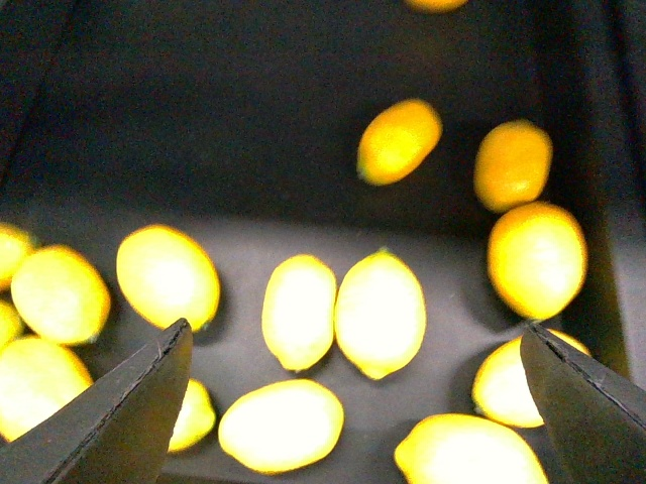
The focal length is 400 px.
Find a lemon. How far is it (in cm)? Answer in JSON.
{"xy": [281, 428], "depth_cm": 24.0}
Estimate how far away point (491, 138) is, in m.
0.330
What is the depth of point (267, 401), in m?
0.251
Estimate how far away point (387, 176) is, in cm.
33.2
